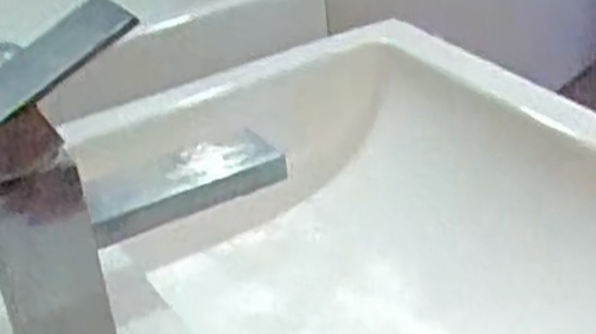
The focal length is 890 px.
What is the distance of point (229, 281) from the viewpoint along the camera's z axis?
0.710 meters

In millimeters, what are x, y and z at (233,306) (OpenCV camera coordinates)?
(-49, 107, 685)

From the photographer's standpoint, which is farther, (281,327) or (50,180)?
(281,327)

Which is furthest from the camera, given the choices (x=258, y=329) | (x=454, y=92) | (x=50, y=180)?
(x=454, y=92)

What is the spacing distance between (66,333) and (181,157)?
0.395 metres

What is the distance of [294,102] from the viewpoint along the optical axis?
79.2cm

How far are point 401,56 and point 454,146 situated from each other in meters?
0.093

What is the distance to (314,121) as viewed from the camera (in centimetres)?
80.3

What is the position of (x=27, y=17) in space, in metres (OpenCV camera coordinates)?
(-0.484, -0.268, 1.635)

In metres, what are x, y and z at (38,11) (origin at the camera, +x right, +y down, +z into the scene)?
(-0.462, -0.277, 1.625)

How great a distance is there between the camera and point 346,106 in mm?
781

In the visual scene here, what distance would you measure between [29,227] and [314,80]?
0.391 meters

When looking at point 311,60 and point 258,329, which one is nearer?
point 258,329

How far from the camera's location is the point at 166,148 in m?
0.835

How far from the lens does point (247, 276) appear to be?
0.719m

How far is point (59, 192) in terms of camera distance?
1.372 feet

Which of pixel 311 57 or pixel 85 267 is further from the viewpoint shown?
pixel 311 57

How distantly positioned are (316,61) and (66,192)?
1.305 ft

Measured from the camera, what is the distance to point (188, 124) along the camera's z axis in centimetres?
82.0

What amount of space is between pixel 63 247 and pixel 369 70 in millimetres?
398

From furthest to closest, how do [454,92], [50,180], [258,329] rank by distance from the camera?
[454,92]
[258,329]
[50,180]

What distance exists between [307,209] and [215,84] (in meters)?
0.139

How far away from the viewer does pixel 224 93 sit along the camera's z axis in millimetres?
797
